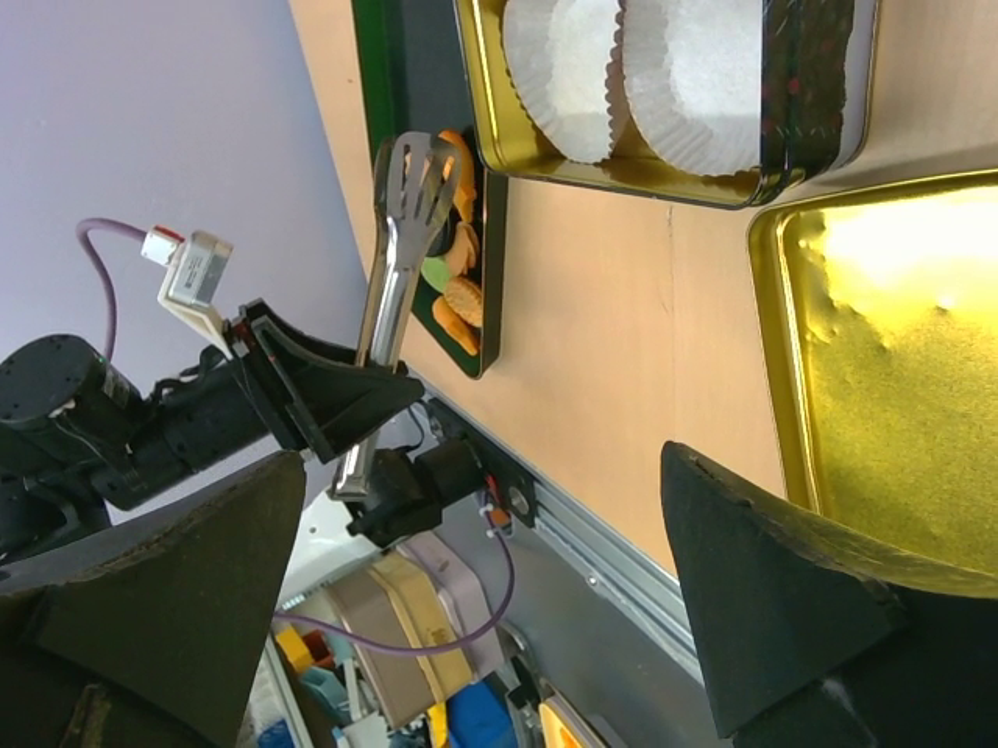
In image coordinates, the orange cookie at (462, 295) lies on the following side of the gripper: left.
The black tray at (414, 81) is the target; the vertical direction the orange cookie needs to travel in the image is up.
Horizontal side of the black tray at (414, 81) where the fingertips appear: right
